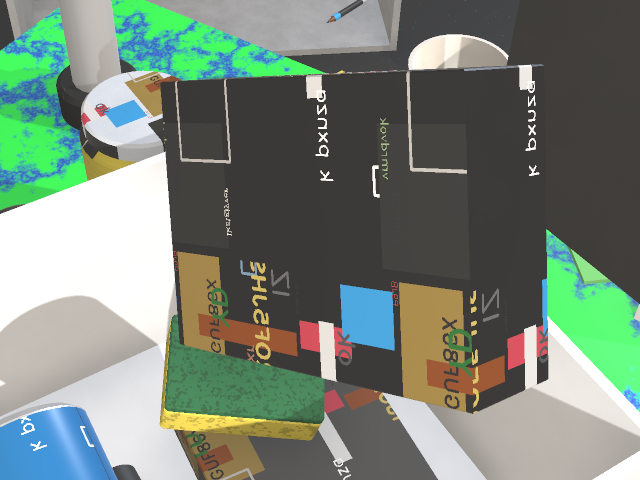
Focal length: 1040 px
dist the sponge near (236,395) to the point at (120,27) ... 48.4 centimetres
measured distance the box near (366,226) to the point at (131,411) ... 27.7 centimetres
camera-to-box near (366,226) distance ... 48.5 centimetres
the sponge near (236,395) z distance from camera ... 61.2 centimetres
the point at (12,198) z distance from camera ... 82.2 centimetres
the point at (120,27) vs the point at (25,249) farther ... The point at (120,27)
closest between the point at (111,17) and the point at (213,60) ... The point at (111,17)
